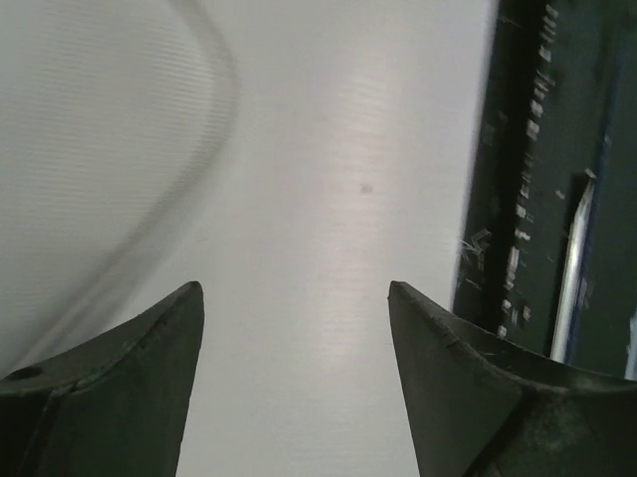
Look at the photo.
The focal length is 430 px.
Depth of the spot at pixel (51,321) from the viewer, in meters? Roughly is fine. 0.20 m
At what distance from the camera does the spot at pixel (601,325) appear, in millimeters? 314 mm
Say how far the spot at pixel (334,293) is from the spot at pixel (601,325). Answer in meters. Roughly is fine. 0.21 m
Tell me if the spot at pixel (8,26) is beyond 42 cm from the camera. No
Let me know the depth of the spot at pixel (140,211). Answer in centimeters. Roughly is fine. 21 cm
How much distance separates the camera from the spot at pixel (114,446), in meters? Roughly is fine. 0.08 m
